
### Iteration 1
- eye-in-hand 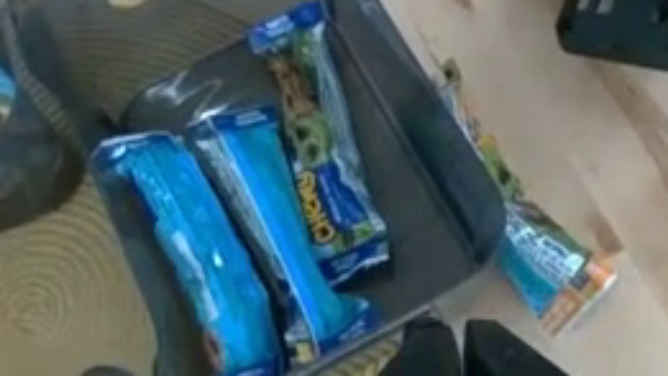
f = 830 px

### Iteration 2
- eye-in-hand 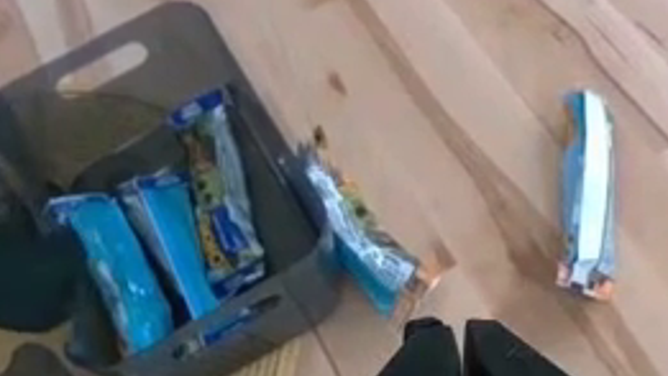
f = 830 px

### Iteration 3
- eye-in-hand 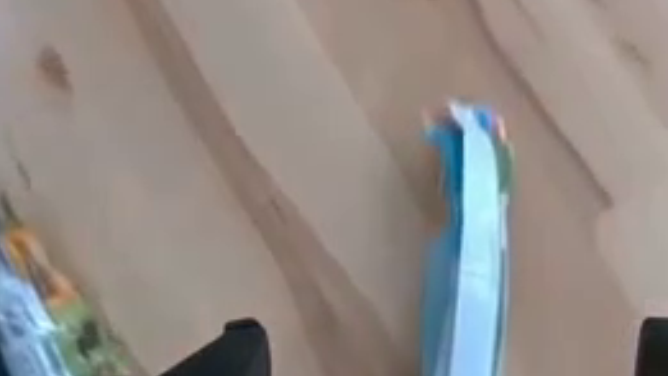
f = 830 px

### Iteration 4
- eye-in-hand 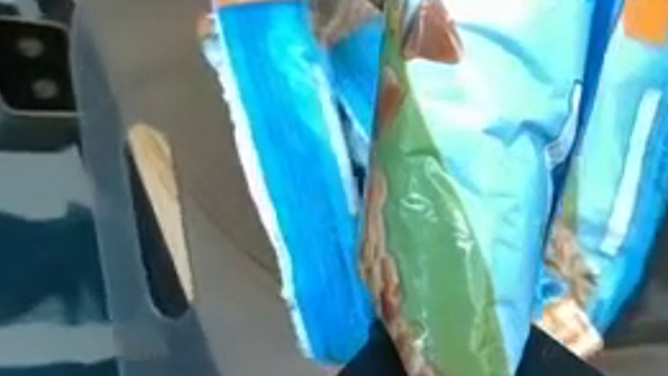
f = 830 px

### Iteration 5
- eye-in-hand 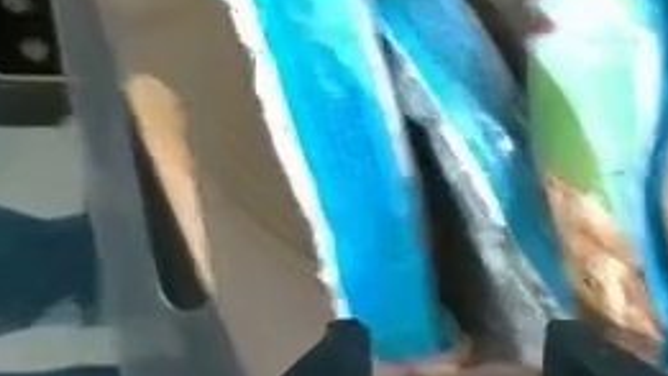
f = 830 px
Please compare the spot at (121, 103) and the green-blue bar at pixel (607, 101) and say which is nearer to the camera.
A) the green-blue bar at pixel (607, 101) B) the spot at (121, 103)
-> A
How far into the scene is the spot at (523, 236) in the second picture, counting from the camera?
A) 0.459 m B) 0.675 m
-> A
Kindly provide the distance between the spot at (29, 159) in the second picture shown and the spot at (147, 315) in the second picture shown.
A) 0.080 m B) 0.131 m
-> B
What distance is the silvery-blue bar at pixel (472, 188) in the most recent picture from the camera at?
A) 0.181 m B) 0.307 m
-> A
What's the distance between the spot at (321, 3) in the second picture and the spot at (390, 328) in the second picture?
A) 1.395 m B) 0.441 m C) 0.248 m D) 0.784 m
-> C
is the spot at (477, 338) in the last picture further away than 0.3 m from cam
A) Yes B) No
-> B
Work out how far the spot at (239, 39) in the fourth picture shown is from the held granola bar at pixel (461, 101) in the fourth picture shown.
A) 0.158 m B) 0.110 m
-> A
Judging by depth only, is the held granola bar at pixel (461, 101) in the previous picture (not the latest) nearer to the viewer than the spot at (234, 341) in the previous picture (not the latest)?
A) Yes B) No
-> A
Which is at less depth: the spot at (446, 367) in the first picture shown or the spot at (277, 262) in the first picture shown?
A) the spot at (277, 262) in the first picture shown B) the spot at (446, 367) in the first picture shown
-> B
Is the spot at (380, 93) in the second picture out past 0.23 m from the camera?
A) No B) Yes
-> B
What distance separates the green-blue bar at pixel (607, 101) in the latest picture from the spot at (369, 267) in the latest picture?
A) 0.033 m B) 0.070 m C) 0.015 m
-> B
